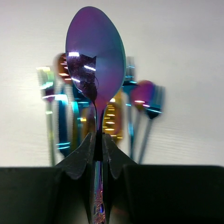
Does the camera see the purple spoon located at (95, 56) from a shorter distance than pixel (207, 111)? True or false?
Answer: True
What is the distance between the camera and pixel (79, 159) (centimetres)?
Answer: 9 centimetres
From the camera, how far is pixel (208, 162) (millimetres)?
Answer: 284 millimetres
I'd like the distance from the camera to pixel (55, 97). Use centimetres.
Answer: 32 centimetres
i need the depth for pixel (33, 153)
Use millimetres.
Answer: 307 millimetres
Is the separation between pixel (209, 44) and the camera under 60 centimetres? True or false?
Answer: True
